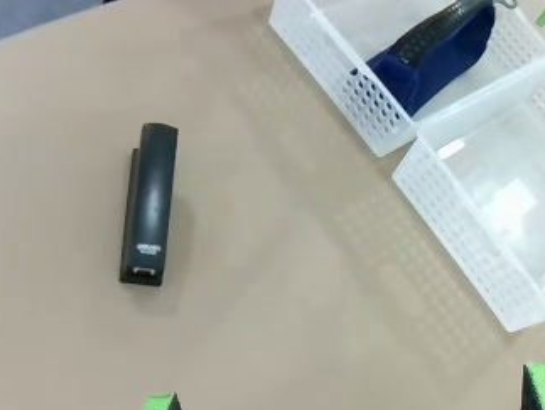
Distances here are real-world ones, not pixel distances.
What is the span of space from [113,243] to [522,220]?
16.65 inches

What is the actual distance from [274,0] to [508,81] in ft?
0.888

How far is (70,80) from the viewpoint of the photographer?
0.523 metres

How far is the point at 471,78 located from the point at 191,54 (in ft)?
1.135

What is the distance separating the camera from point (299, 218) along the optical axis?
0.533 metres

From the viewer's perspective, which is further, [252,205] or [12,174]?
[252,205]

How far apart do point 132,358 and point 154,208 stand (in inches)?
4.36

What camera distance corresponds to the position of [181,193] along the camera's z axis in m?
0.507

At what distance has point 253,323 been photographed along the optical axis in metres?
0.473

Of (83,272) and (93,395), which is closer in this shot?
(93,395)

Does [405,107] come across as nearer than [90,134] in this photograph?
No

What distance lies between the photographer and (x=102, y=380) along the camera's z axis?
0.414 meters

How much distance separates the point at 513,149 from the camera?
67.3cm

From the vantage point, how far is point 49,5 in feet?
5.615

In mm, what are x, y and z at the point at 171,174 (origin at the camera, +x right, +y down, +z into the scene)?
(-75, -23, 451)

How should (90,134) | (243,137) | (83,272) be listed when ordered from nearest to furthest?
(83,272), (90,134), (243,137)

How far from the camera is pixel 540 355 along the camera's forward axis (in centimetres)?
55.1

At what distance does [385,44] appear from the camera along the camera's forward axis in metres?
0.681

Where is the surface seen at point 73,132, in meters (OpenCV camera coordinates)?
(-0.169, -0.062, 0.500)

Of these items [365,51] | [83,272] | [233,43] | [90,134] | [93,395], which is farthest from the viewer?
[365,51]

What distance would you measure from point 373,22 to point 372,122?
7.01 inches

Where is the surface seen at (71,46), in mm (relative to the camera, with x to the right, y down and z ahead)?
(-187, -148, 539)

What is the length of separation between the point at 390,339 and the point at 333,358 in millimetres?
58
